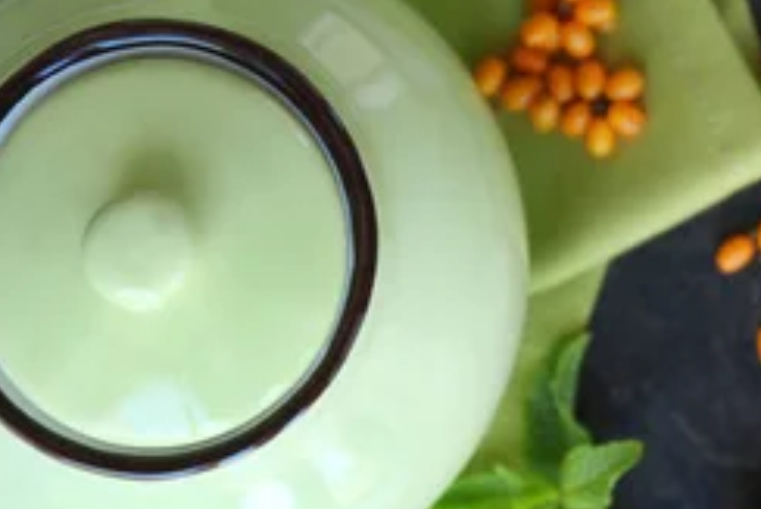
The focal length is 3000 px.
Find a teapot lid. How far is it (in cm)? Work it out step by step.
Pixel: (151, 248)
Edges: (57, 454), (251, 42)
Span in pixels = √((251 - 57)² + (454 - 42)²) = 455 px
Real span ≈ 8.6 cm
Depth = focal length · real span / span in pixels = 3000 · 8.6 / 455 = 56.7 cm
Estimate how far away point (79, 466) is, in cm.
57.3
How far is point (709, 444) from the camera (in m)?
0.74
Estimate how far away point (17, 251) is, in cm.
56.6
